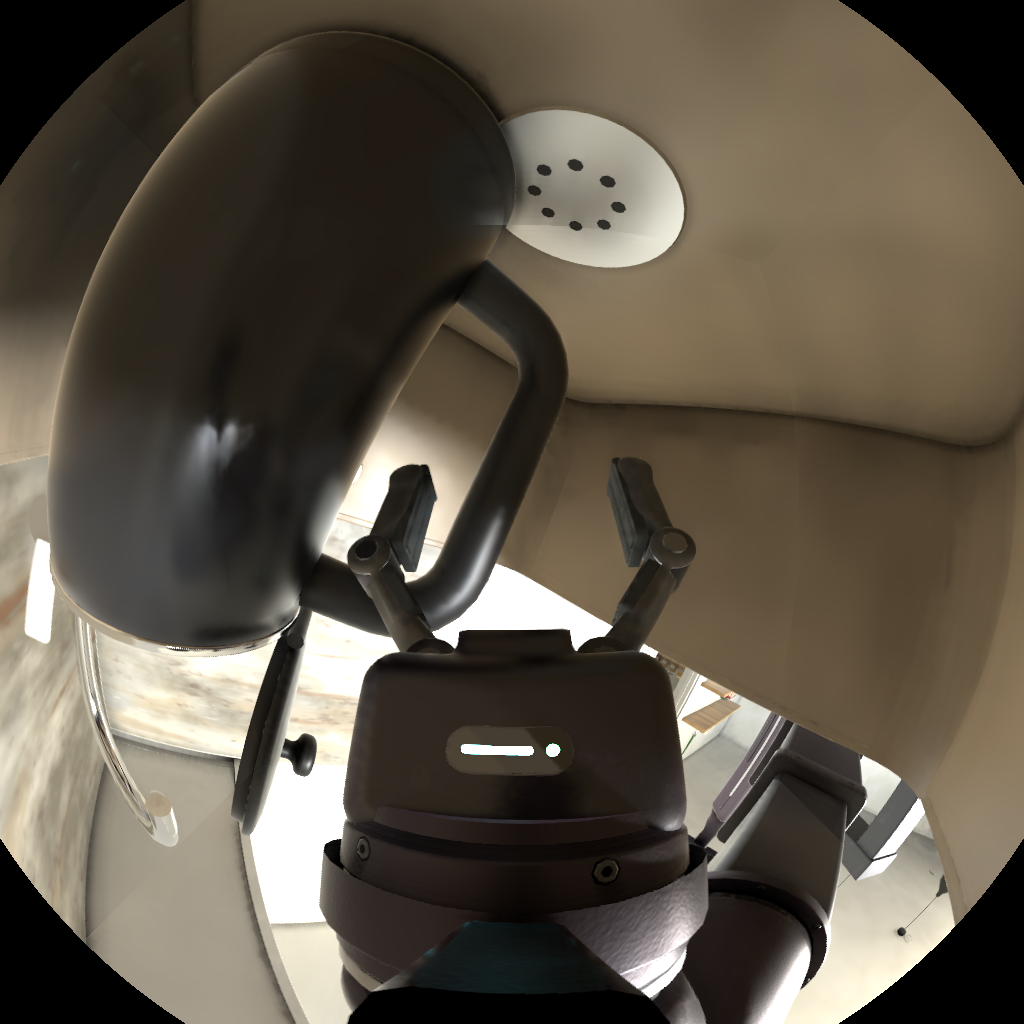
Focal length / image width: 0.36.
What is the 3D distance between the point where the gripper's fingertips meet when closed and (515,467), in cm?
2.6

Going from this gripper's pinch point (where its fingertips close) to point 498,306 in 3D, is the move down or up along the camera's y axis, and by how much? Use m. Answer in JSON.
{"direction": "up", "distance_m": 0.074}

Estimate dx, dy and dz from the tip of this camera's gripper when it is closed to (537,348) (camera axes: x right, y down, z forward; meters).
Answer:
(0.008, -0.059, 0.022)

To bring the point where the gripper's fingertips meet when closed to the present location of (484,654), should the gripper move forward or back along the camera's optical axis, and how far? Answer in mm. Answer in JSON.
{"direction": "back", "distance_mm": 57}

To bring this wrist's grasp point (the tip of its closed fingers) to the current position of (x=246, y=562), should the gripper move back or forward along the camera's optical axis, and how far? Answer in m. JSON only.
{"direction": "back", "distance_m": 0.038}

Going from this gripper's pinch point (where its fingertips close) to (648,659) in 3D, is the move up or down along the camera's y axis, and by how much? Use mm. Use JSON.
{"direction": "down", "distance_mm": 35}

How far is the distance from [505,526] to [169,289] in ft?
0.451

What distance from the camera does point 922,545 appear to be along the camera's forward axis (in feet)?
0.340

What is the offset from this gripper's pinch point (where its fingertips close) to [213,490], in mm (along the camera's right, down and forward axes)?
(-74, 4, -53)

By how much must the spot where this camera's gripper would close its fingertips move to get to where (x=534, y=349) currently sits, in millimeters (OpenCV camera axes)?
(7, -59, 22)

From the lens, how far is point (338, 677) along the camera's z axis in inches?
21.99

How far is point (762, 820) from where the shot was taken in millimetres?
96

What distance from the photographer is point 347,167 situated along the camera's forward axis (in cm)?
5.4

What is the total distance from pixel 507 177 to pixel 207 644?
18.3 centimetres

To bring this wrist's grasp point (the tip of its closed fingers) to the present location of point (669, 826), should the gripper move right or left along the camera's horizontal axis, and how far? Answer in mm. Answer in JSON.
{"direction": "right", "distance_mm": 21}

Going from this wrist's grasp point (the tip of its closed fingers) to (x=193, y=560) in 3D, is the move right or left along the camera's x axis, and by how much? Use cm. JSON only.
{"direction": "left", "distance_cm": 8.4}

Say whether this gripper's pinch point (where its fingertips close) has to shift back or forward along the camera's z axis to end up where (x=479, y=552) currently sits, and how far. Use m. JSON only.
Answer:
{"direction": "forward", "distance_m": 0.023}

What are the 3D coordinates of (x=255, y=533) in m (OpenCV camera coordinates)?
(-0.069, 0.006, 0.081)

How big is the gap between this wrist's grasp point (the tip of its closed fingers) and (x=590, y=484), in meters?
0.200
